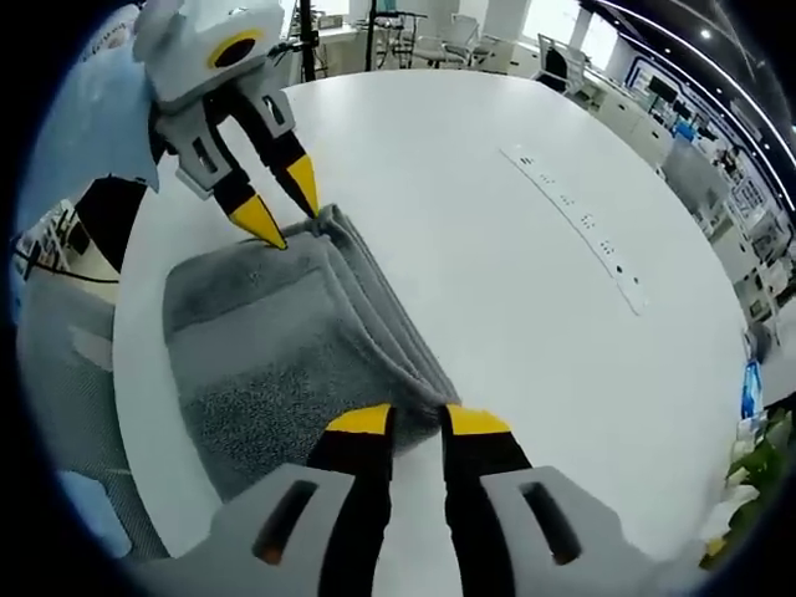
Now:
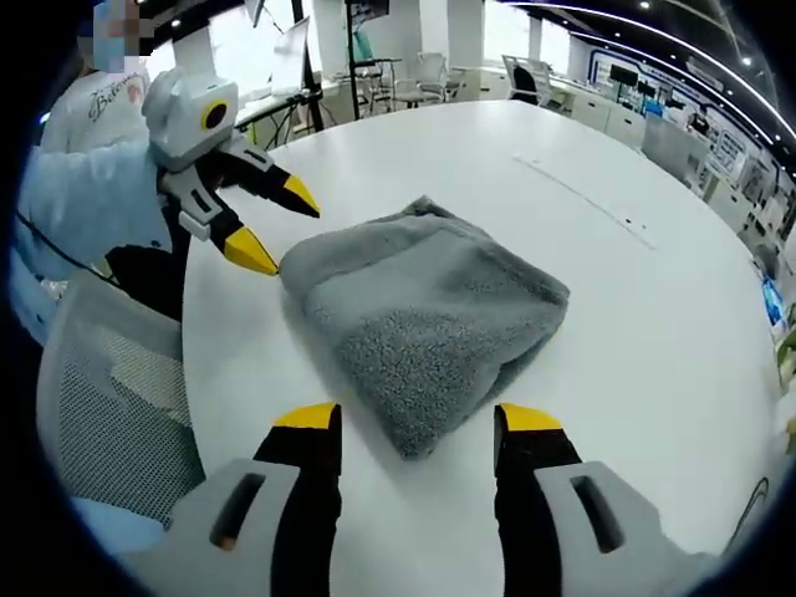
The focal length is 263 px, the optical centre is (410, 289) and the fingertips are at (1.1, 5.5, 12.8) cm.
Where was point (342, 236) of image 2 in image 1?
[210, 266]
